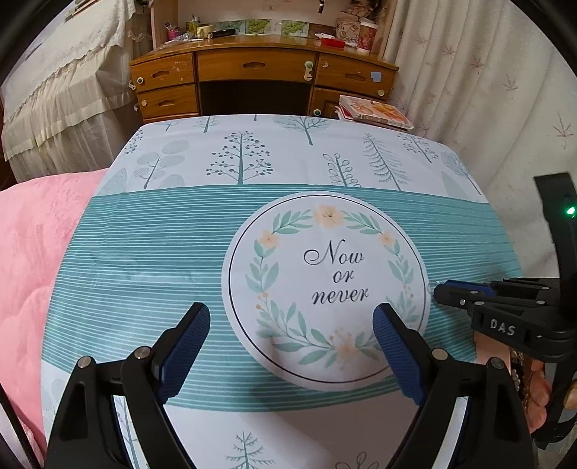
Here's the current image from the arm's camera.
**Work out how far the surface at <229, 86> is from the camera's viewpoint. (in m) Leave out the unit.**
0.820

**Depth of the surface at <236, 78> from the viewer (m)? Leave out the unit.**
0.781

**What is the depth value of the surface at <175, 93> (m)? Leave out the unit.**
0.801

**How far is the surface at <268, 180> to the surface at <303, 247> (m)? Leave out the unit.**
0.100

